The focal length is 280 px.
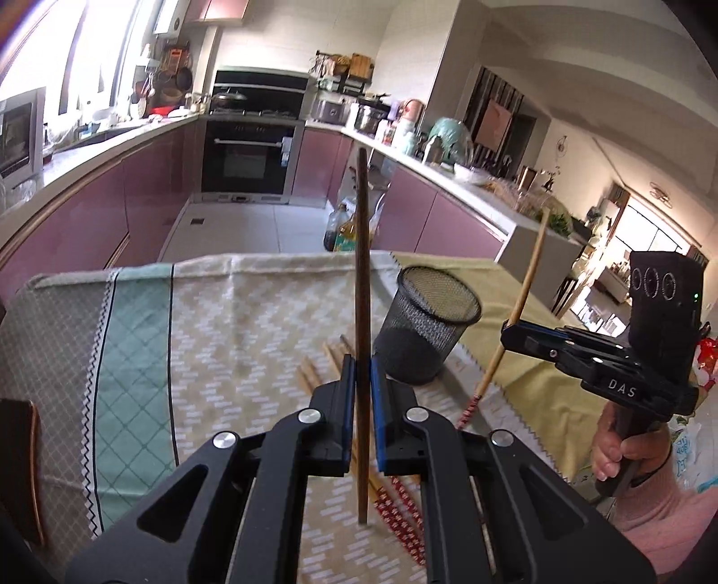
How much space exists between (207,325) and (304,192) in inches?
90.76

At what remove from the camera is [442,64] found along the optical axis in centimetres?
131.6

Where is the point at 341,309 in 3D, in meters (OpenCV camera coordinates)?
(-0.024, 0.023, 0.344)

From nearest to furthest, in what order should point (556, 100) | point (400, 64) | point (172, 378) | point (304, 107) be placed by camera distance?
point (172, 378), point (400, 64), point (304, 107), point (556, 100)

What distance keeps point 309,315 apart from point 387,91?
2412 millimetres

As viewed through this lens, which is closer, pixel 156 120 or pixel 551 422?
pixel 551 422

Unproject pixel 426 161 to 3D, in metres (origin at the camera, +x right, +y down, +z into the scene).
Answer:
(0.344, -0.681, 1.313)

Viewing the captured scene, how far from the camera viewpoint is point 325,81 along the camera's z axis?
208.7 cm

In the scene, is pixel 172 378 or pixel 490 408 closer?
pixel 172 378

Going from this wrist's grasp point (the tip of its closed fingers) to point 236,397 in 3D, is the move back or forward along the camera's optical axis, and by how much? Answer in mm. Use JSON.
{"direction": "forward", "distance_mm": 81}

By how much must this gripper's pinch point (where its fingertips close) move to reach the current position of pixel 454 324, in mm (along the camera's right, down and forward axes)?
(79, -7, 91)

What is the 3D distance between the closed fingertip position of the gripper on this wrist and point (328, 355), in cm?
15.7

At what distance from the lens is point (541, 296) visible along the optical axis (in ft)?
3.391

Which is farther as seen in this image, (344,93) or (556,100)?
(556,100)

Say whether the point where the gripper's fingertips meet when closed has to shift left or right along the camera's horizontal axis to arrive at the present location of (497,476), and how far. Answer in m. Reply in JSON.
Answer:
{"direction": "right", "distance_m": 0.035}

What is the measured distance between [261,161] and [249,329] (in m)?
2.181

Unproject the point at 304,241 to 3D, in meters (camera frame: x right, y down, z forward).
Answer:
(-0.396, -0.350, 1.922)

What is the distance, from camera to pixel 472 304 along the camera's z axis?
0.263m

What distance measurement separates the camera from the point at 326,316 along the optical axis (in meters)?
0.326

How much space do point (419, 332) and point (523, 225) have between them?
71.3cm

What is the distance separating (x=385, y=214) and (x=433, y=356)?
131.8 cm

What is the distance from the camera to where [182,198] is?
170.6 cm

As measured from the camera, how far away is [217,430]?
0.181 m

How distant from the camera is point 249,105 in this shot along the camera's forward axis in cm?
190.2

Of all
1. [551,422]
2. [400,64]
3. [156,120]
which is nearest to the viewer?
[551,422]

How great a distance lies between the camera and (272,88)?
1916mm

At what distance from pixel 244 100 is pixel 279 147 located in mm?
577
